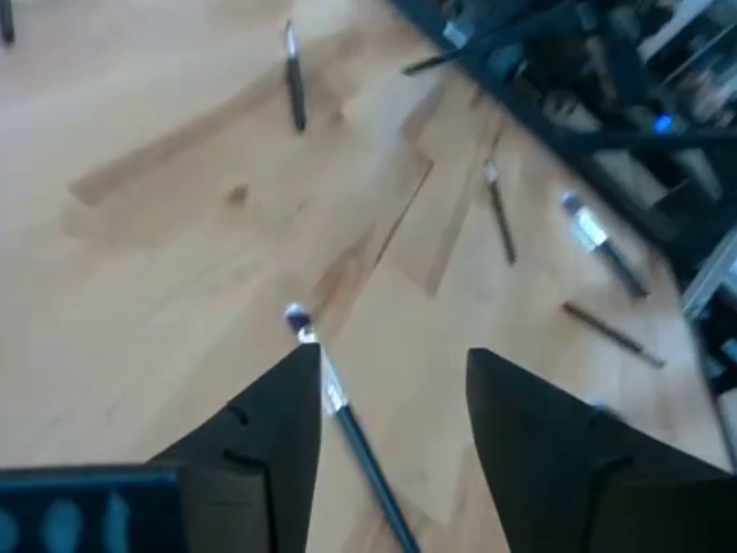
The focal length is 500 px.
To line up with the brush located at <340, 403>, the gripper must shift left.
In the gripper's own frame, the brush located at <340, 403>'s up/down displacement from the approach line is 0.06 meters down.
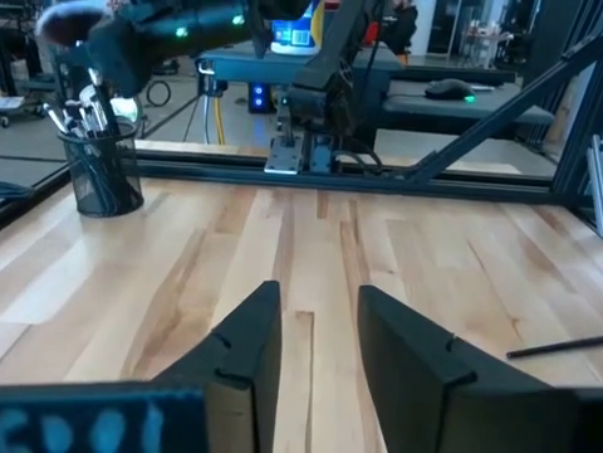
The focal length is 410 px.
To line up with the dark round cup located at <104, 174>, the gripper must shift left.
